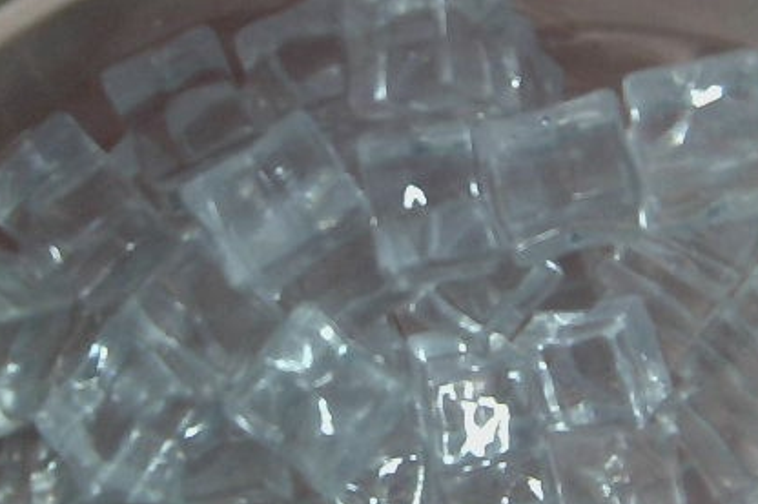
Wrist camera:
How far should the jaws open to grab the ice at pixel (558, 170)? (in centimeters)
2.3 cm.
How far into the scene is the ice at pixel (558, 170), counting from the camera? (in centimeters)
14.0 cm.
